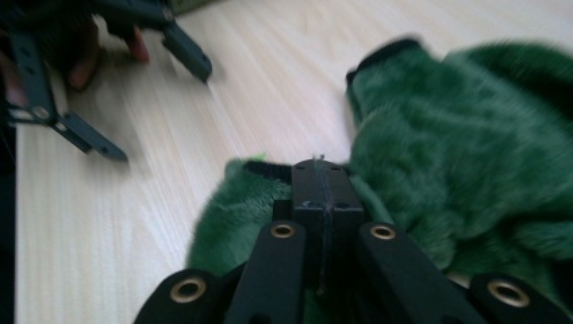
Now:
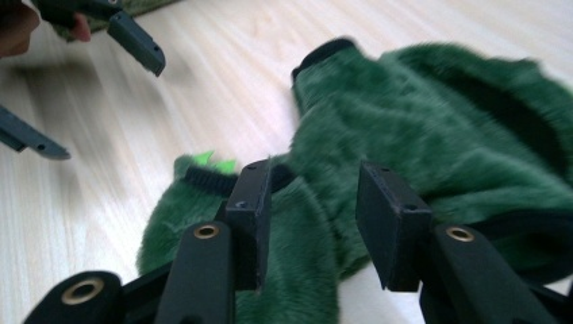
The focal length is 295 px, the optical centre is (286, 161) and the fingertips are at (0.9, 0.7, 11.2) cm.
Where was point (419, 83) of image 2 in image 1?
[497, 87]
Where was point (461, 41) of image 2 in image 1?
[548, 39]
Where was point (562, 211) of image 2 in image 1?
out of view
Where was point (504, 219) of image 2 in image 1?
out of view
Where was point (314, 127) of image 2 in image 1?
[379, 130]
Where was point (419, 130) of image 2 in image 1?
[510, 141]
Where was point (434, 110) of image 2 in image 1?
[519, 118]
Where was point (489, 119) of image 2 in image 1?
out of view
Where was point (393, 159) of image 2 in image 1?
[481, 171]
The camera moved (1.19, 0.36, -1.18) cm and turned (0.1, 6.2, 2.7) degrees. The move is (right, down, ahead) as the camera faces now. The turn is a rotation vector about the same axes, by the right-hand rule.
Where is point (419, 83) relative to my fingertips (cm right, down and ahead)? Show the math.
In image 1: (497, 87)
Lens distortion: small
With the camera's turn undone = (497, 87) rotated by (-0.1, -6.2, -2.7) degrees = (449, 84)
Disparity in x = 449 - 419 = 30 px
Pixels from centre = 449 - 286 = 163 px
Depth = (focal length * move right - pixels from centre * move ahead) / disparity = (295 * 1.19 - 163 * (-1.18)) / 30 = (351.05 - (-192.34)) / 30 = 543.39 / 30 = 18.1 cm
Right of the camera ≈ 8.3 cm
Down from the camera ≈ -4.9 cm
Offset = (right, down, depth) - fingertips = (8.3, -4.9, 18.1) - (0.9, 0.7, 11.2) = (7.4, -5.6, 6.9) cm
Between the fingers? no
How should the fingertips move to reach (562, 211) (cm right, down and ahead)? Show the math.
In image 1: out of view, so can't triangulate
Estimated depth ≈ 9.9 cm
Right of the camera = (x - centre x) * depth / focal length = (562 - 286) * 9.9 / 295 = 9.3 cm
Down from the camera = (y - centre y) * depth / focal length = (211 - 161) * 9.9 / 295 = 1.7 cm
Offset = (right, down, depth) - fingertips = (9.3, 1.7, 9.9) - (0.9, 0.7, 11.2) = (8.4, 1.0, -1.3) cm
Between the fingers? no
